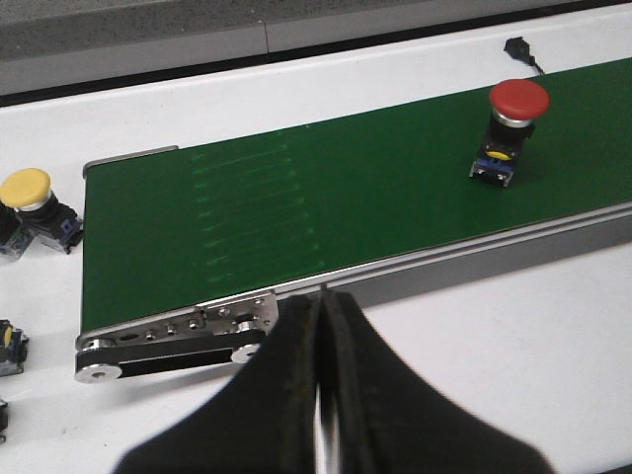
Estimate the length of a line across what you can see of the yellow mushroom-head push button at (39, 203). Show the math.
Real span: about 7.8 cm
Opposite edges: (12, 174), (77, 242)
Span in the image = sqrt((77 - 12)^2 + (242 - 174)^2) = 94 px
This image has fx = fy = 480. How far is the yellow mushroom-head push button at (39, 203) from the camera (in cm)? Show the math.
Distance from the camera = focal length * real span / span in the image = 480 * 7.8 / 94 = 39.8 cm
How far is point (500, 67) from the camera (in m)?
0.56
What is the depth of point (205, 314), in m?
0.33
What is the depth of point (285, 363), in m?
0.08
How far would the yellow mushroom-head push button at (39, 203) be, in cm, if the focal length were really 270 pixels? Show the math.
Distance from the camera = focal length * real span / span in the image = 270 * 7.8 / 94 = 22.4 cm
